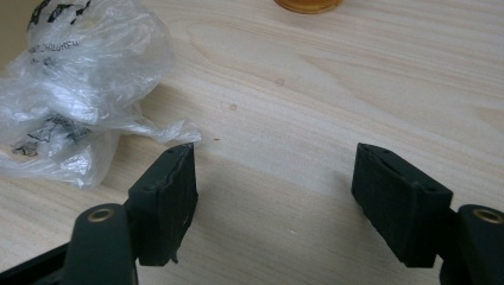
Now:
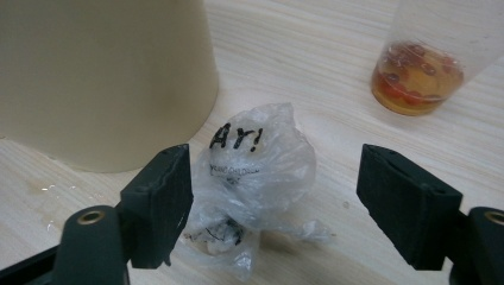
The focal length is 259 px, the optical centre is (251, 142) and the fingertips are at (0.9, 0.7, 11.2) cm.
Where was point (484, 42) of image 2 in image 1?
out of view
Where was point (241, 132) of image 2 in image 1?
[62, 5]
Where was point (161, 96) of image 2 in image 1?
out of view
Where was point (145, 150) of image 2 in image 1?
out of view
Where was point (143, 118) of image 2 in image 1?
out of view
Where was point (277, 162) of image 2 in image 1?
[106, 34]
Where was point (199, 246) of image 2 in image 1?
[13, 154]
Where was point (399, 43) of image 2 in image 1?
out of view
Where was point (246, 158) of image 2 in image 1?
[63, 32]
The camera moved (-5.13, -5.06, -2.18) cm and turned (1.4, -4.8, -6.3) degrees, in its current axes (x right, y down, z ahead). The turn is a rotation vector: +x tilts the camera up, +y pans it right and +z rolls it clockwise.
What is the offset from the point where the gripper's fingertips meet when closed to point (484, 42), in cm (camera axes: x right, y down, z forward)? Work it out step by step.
In image 1: out of view, so can't triangulate
Estimated depth ≈ 11.9 cm
Right of the camera = (x − centre x) × depth ÷ focal length = (484 − 251) × 11.9 ÷ 259 = 10.7 cm
Down from the camera = (y − centre y) × depth ÷ focal length = (42 − 142) × 11.9 ÷ 259 = -4.6 cm
Offset = (right, down, depth) − fingertips = (10.7, -4.6, 11.9) − (0.9, 0.7, 11.2) = (9.8, -5.3, 0.7) cm
Is that point where the fingertips would close? no
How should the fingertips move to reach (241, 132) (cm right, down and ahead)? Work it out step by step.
In image 1: (62, 5)
Lens distortion: small
Without the rotation = (62, 5) rotated by (-1.4, 4.8, 6.3) degrees = (110, 2)
Parallax in x = 110 − 241 = -131 px
Pixels from centre = 110 − 251 = -141 px
Depth = (focal length × move right − pixels from centre × move ahead) ÷ parallax = (259 × (-5.13) − (-141) × (-2.18)) ÷ (-131) = (-1328.67 − 307.38) ÷ (-131) = -1636.05 ÷ (-131) = 12.5 cm
Right of the camera = (x − centre x) × depth ÷ focal length = (241 − 251) × 12.5 ÷ 259 = -0.5 cm
Down from the camera = (y − centre y) × depth ÷ focal length = (132 − 142) × 12.5 ÷ 259 = -0.5 cm
Offset = (right, down, depth) − fingertips = (-0.5, -0.5, 12.5) − (0.9, 0.7, 11.2) = (-1.4, -1.2, 1.3) cm
Is that point where the fingertips would close? no
